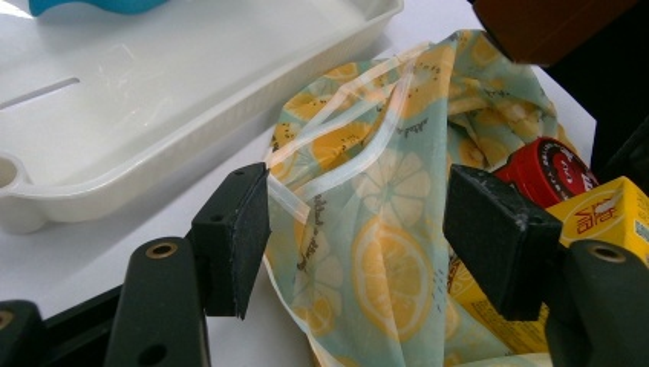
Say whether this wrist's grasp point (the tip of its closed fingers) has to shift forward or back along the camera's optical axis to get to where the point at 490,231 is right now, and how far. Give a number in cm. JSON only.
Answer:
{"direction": "back", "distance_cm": 3.7}

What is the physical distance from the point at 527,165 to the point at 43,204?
23.9cm

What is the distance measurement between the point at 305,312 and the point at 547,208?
14.9 centimetres

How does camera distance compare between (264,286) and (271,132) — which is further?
(271,132)

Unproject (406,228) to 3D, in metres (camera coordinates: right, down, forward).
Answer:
(0.034, 0.018, 0.137)

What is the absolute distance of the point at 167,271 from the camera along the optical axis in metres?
0.06

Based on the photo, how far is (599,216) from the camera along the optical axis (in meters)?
0.15

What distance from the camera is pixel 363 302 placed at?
0.12m

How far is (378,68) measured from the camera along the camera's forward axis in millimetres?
238

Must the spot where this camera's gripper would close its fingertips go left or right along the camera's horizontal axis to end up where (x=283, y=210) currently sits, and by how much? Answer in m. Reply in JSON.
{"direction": "left", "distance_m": 0.027}

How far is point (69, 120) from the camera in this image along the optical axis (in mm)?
157

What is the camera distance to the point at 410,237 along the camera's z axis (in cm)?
13.5

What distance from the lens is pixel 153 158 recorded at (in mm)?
132

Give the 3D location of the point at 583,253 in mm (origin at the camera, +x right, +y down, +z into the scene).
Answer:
(49, 13, 62)

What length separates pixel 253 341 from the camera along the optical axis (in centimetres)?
15.0

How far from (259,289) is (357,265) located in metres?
0.06

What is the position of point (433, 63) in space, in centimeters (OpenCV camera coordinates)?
(5.5, -6.0, 16.6)

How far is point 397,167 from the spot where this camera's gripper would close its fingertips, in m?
0.05

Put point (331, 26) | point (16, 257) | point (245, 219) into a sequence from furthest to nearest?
point (331, 26) > point (16, 257) > point (245, 219)

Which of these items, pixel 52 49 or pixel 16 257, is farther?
pixel 52 49

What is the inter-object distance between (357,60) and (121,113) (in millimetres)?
194

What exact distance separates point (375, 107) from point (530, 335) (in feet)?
0.46

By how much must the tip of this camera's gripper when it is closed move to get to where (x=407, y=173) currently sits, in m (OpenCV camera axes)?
(0.027, -0.006, 0.034)

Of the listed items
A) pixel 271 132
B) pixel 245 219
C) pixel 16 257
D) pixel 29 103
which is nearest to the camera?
pixel 245 219

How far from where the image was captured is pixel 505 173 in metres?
0.21

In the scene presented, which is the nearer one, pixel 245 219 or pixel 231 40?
pixel 245 219

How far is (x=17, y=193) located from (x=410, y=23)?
37.0cm
